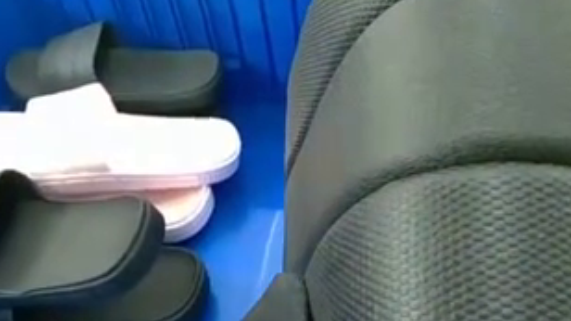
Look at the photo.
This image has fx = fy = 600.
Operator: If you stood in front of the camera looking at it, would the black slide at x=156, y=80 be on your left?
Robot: no
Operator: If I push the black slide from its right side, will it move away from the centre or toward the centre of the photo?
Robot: away from the centre
